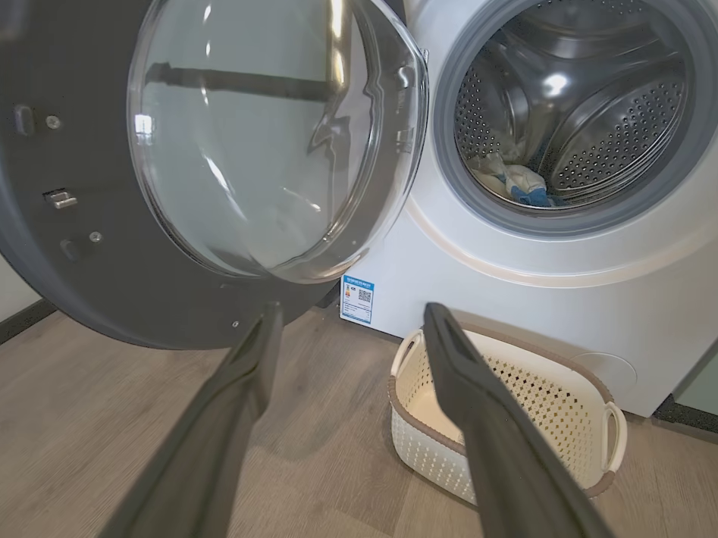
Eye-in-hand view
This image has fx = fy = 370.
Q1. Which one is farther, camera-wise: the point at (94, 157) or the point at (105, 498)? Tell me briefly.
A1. The farther one is the point at (105, 498).

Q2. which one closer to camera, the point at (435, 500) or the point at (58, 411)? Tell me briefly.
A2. Looks like the point at (435, 500).

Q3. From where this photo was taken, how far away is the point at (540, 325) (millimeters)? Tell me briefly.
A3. I'd say 618 millimetres.

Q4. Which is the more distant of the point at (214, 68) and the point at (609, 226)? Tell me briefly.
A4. The point at (609, 226) is deeper.

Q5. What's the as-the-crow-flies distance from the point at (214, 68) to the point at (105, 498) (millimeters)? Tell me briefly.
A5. About 619 millimetres, straight-line.

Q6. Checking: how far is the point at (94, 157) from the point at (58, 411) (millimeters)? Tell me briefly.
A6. Approximately 656 millimetres.

